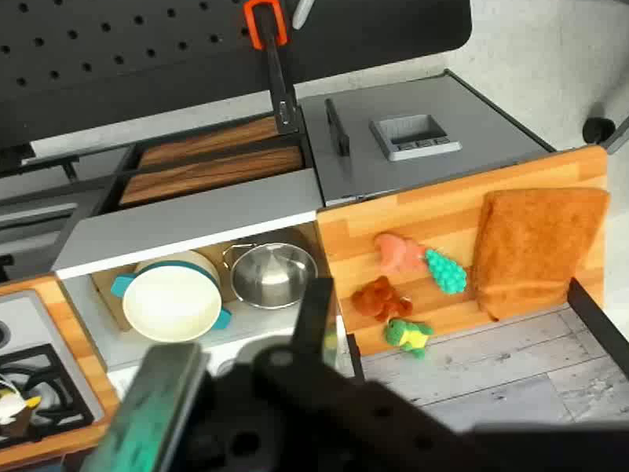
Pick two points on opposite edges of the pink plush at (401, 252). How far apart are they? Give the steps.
Physical span ≈ 5.8 cm
Endpoints: (380, 252), (424, 252)
Span in pixels = 424 − 380 = 44 px
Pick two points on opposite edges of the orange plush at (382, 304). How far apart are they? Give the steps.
Physical span ≈ 5.8 cm
Endpoints: (364, 286), (394, 316)
Span in pixels = √((394 − 364)² + (316 − 286)²) = 42 px
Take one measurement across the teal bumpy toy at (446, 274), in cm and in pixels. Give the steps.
Physical span ≈ 7.1 cm
Endpoints: (425, 253), (462, 290)
Span in pixels = √((462 − 425)² + (290 − 253)²) = 52 px
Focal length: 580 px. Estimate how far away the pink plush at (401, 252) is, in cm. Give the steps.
Depth = focal length × physical span ÷ span in pixels = 580 × 5.8 ÷ 44 = 76.5 cm
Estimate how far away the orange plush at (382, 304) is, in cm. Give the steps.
Depth = focal length × physical span ÷ span in pixels = 580 × 5.8 ÷ 42 = 80.1 cm
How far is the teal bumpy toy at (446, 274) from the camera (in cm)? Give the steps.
Depth = focal length × physical span ÷ span in pixels = 580 × 7.1 ÷ 52 = 79.2 cm
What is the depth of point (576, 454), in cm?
9.0
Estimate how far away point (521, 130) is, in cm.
87.8
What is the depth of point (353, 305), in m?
0.797
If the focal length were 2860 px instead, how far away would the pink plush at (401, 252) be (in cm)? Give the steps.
Depth = focal length × physical span ÷ span in pixels = 2860 × 5.8 ÷ 44 = 377.0 cm
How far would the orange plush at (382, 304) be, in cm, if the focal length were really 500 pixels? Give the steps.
Depth = focal length × physical span ÷ span in pixels = 500 × 5.8 ÷ 42 = 69.0 cm
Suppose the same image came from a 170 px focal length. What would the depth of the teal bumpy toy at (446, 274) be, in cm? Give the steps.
Depth = focal length × physical span ÷ span in pixels = 170 × 7.1 ÷ 52 = 23.2 cm
